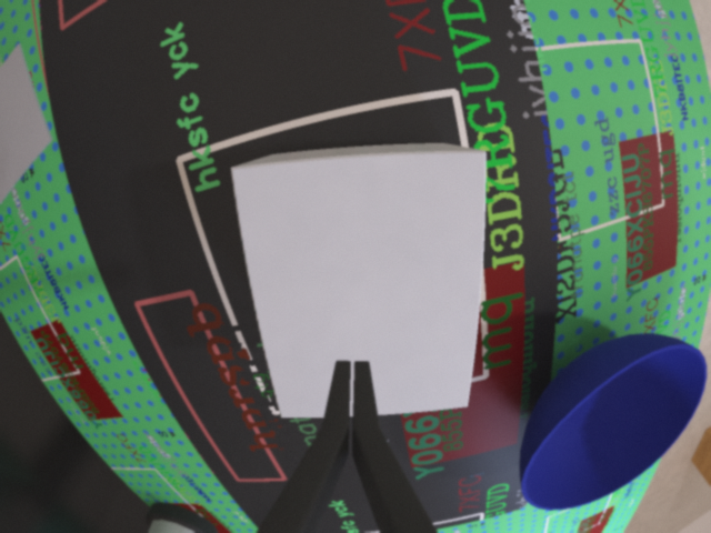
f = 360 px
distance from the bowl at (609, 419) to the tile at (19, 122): 529 mm.
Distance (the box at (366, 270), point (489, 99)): 119 mm.
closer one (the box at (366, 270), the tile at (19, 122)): The box.
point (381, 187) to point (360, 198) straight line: 8 mm.
